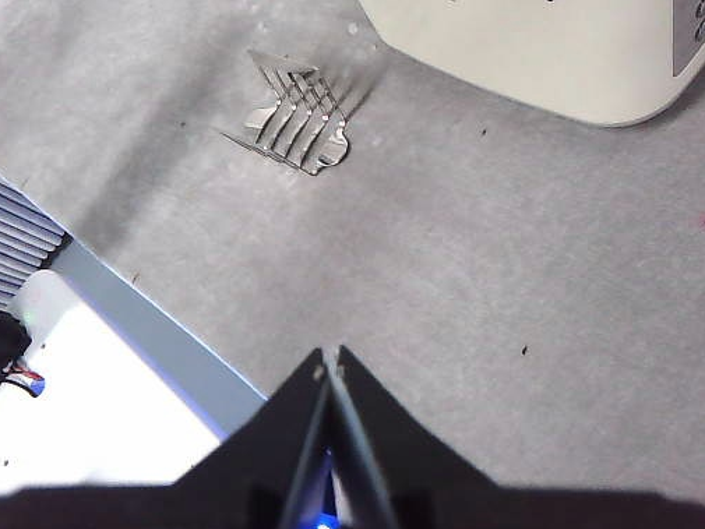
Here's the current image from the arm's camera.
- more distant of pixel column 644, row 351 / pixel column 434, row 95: Pixel column 434, row 95
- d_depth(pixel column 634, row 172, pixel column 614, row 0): 11.0 cm
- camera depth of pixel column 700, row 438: 35.3 cm
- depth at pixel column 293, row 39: 57.5 cm
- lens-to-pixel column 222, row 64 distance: 60.4 cm
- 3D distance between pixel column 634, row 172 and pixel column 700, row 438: 16.5 cm
